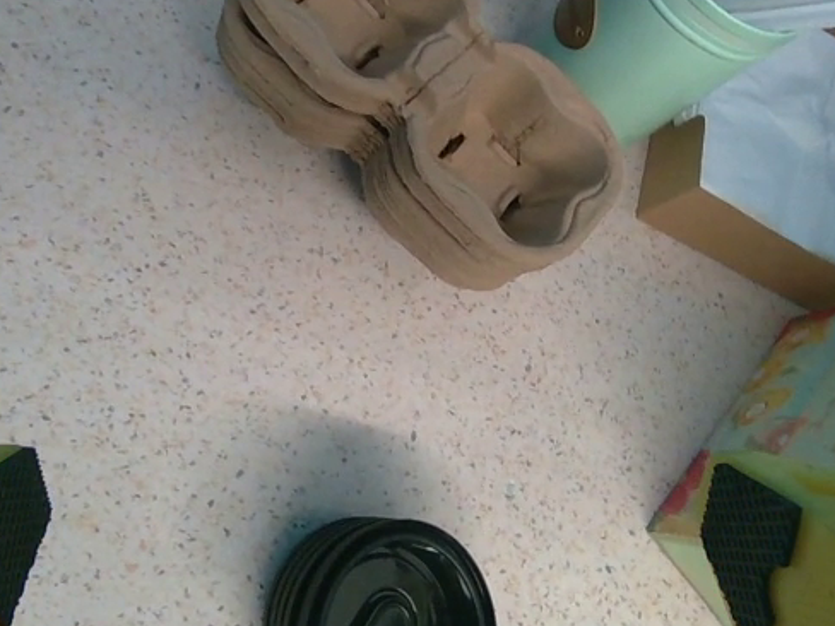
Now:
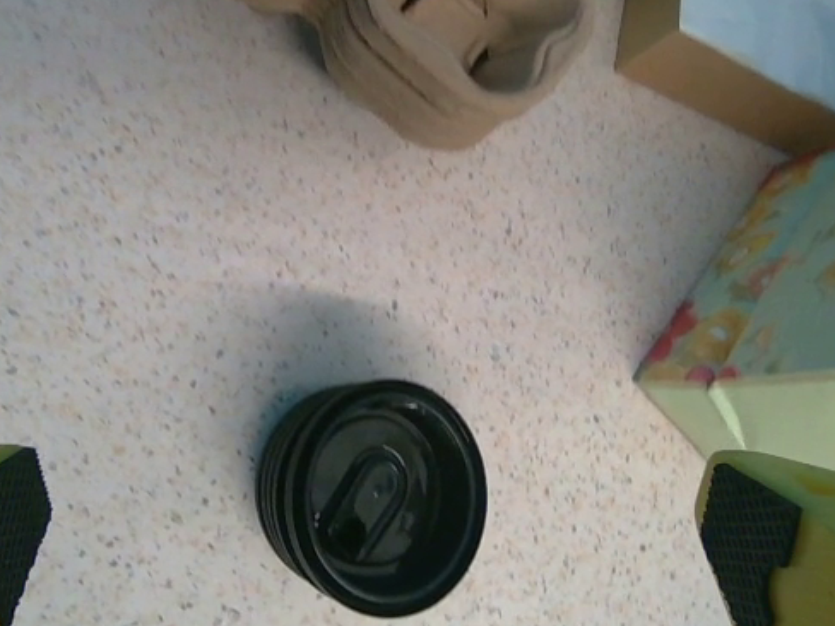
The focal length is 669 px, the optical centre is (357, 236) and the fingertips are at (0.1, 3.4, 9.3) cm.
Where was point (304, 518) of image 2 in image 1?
out of view
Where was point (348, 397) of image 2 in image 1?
[366, 535]
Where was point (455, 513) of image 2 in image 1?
out of view
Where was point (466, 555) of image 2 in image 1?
out of view
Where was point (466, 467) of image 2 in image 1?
[477, 617]
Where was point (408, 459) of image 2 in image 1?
[419, 604]
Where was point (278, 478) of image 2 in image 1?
[292, 608]
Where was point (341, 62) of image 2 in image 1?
[380, 200]
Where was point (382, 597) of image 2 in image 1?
out of view
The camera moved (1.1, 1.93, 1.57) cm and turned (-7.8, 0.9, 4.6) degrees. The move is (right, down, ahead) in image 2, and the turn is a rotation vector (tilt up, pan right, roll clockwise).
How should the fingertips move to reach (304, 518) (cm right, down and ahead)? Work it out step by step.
Match in image 1: out of view, so can't triangulate
Depth by eye ≈ 25.2 cm
Right of the camera = (x - centre x) · depth / focal length = (304 - 357) · 25.2 / 669 = -2.0 cm
Down from the camera = (y - centre y) · depth / focal length = (518 - 236) · 25.2 / 669 = 10.6 cm
Offset = (right, down, depth) - fingertips = (-2.0, 10.6, 25.2) - (0.1, 3.4, 9.3) = (-2.1, 7.2, 15.9) cm
Is that point where the fingertips would close? no
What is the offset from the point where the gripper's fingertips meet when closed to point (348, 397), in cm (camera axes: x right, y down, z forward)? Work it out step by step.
Match in image 1: (366, 535)
Lens distortion: small, but the point shifts too little to triangulate reliably
Depth by eye ≈ 27.4 cm
Right of the camera = (x - centre x) · depth / focal length = (348 - 357) · 27.4 / 669 = -0.4 cm
Down from the camera = (y - centre y) · depth / focal length = (397 - 236) · 27.4 / 669 = 6.6 cm
Offset = (right, down, depth) - fingertips = (-0.4, 6.6, 27.4) - (0.1, 3.4, 9.3) = (-0.5, 3.2, 18.1) cm
Is that point where the fingertips would close? no
